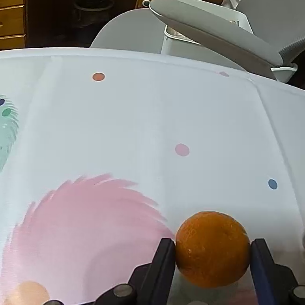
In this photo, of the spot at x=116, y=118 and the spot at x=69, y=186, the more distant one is the spot at x=116, y=118.
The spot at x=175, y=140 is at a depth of 207 millimeters.
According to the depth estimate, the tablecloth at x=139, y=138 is 202 millimeters from the camera.
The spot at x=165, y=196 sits 177 millimeters from the camera.
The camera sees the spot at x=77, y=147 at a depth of 186 millimeters.
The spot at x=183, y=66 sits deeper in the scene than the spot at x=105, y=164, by 85 millimeters.
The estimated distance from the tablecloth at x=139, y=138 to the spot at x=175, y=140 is 30 millimeters.
